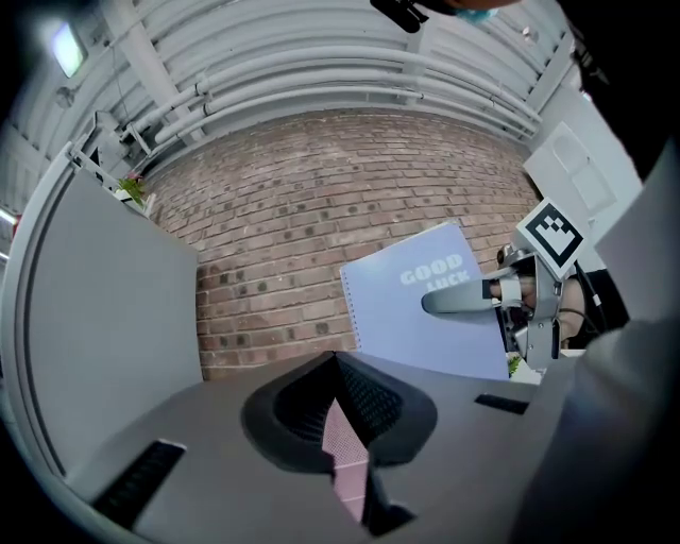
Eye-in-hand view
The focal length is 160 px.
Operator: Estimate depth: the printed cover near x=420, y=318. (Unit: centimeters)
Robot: About 17.9 cm from the camera.
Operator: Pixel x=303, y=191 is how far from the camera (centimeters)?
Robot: It's 64.5 cm away.
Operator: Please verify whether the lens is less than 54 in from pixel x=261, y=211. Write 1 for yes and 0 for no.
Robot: 1
